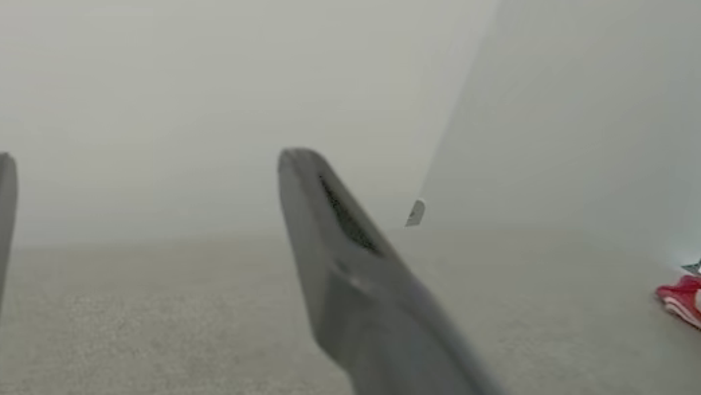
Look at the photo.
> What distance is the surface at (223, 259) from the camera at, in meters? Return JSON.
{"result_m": 0.411}
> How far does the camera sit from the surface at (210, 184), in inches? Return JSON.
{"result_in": 24.4}
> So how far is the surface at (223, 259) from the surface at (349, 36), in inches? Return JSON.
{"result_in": 11.9}
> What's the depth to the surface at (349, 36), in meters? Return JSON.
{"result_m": 0.634}
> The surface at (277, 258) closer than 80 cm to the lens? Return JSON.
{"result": true}
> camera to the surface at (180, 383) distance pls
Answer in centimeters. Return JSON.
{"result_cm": 30.8}
